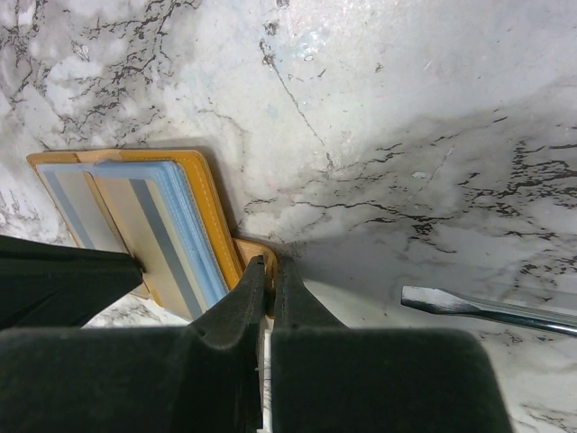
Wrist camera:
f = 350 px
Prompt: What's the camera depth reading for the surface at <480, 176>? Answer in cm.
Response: About 9.3 cm

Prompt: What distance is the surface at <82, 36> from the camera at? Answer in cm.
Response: About 14.9 cm

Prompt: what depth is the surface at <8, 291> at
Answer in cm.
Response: About 14.8 cm

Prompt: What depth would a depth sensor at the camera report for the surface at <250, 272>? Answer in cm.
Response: About 12.4 cm

